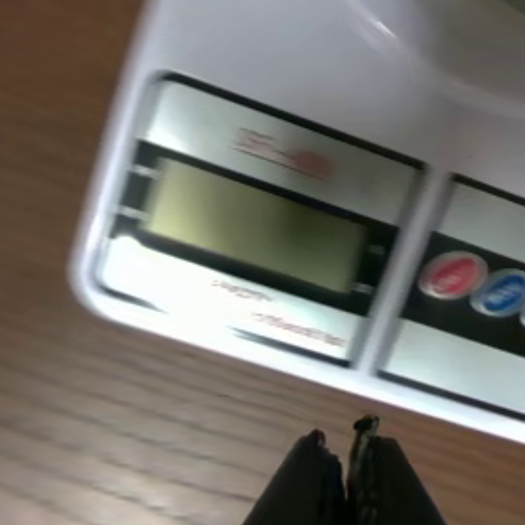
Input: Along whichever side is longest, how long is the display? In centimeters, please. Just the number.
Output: 5.2
